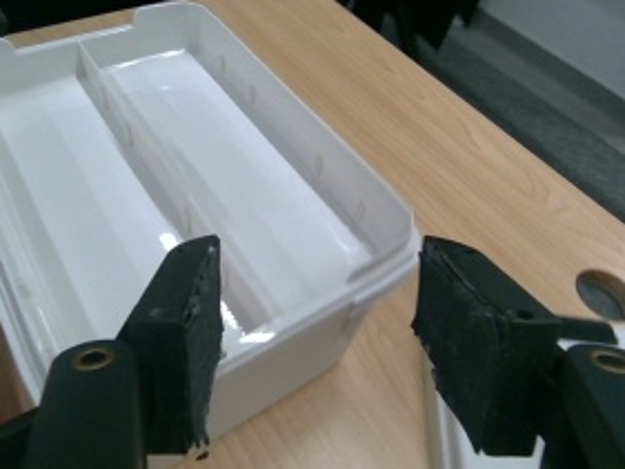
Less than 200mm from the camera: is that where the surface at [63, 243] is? no
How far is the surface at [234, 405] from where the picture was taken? ~247mm
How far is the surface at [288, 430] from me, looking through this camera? ~295mm
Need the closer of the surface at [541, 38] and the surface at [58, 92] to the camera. the surface at [58, 92]
